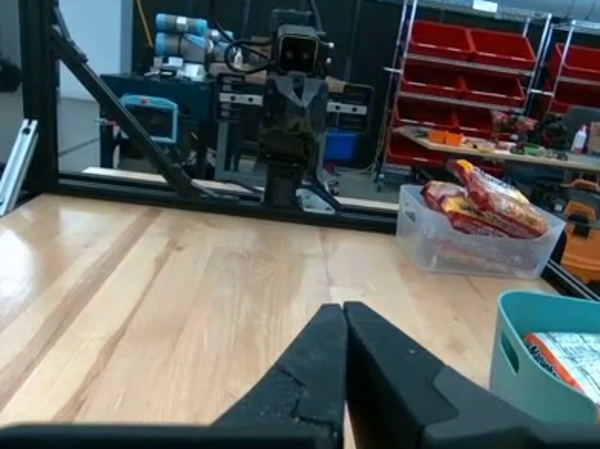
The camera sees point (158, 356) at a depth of 39cm.
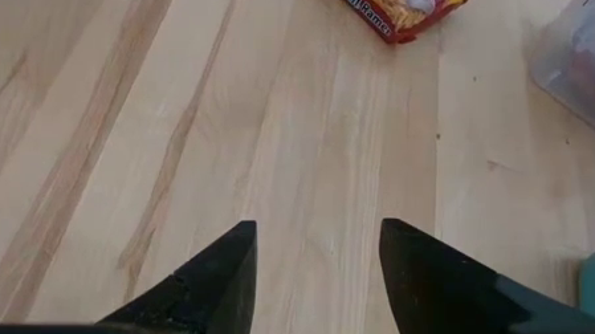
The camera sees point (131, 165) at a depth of 26cm.
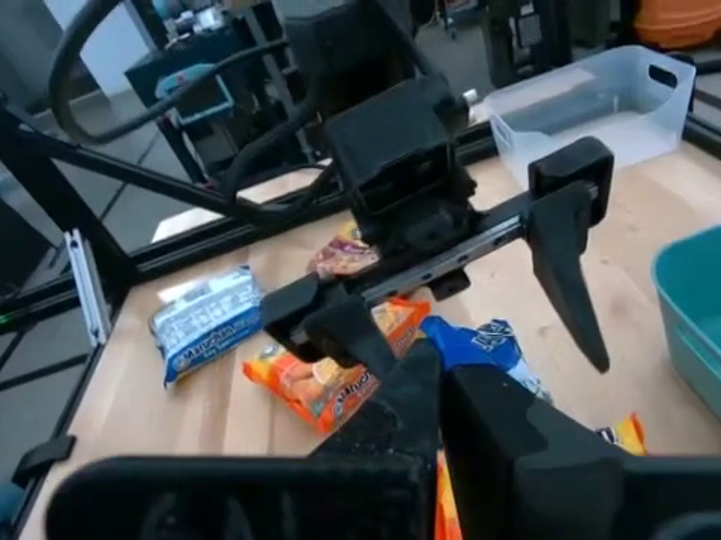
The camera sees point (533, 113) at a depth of 60cm.
